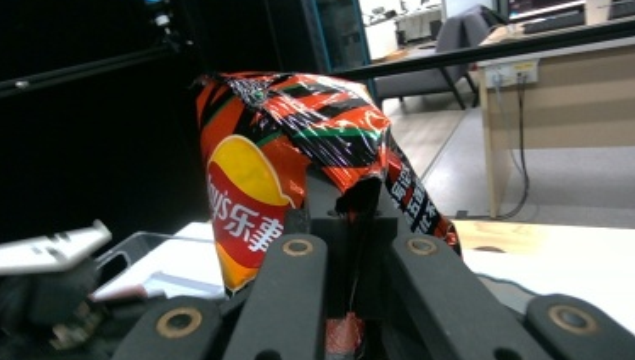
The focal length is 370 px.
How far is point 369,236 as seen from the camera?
83mm

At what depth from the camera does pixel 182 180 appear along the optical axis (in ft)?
5.006

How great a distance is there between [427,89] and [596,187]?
5.776 ft

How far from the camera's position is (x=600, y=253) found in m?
0.420

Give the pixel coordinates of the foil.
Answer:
[255, 185]

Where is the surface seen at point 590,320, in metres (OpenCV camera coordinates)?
(0.041, 0.021, 0.055)

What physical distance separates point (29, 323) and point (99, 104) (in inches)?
47.98

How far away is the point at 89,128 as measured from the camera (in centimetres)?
120.2

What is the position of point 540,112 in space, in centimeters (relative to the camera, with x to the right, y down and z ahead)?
(83.2, -25.0, 136.8)

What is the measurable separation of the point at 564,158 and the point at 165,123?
2.015m

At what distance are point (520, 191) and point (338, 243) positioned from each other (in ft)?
6.520

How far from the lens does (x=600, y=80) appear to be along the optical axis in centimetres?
123.4

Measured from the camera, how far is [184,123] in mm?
1532

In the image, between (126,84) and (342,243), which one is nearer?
(342,243)

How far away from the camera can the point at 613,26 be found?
862 mm

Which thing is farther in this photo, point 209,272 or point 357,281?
point 209,272

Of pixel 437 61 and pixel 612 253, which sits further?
pixel 437 61

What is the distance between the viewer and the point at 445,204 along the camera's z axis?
74.09 inches
